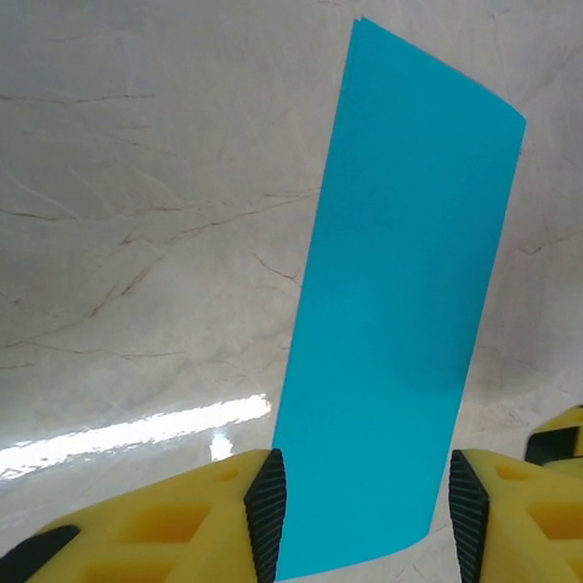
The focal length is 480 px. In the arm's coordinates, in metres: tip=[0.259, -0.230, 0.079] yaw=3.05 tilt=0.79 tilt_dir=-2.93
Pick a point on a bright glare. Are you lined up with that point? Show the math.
Bright glare: pixel (11, 462)
Going straight down, the gripper lands at: (215, 380)
Offset right in the image ≈ -0.050 m
Offset up in the image ≈ -0.006 m
Image right, in the arm's axes = (cos(yaw), sin(yaw)) = (cos(3.05), sin(3.05)) = (-0.996, 0.091)
Image up, in the arm's axes = (-sin(yaw), cos(yaw)) = (-0.091, -0.996)
Move = offset right × image right + offset up × image up = -0.050 × (-0.996, 0.091) + (-0.006) × (-0.091, -0.996) = (0.050, 0.001) m
Goal = tip + move = (0.259, -0.230) + (0.050, 0.001) = (0.309, -0.229) m
Distance to move = √(0.050² + 0.001²) = 0.050 m
Lined up (within 0.02 m)? 0.050 ≥ 0.02, so no
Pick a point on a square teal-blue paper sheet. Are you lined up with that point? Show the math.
Square teal-blue paper sheet: pixel (424, 151)
Going straight down, the gripper lands at: (215, 380)
Offset right in the image ≈ 0.084 m
Offset up in the image ≈ 0.065 m
Image right, in the arm's axes = (cos(yaw), sin(yaw)) = (cos(3.05), sin(3.05)) = (-0.996, 0.091)
Image up, in the arm's axes = (-sin(yaw), cos(yaw)) = (-0.091, -0.996)
Move = offset right × image right + offset up × image up = 0.084 × (-0.996, 0.091) + 0.065 × (-0.091, -0.996) = (-0.090, -0.057) m
Goal = tip + move = (0.259, -0.230) + (-0.090, -0.057) = (0.169, -0.287) m
Distance to move = √((-0.090)² + (-0.057)²) = 0.107 m
Lined up (within 0.02 m)? 0.107 ≥ 0.02, so no
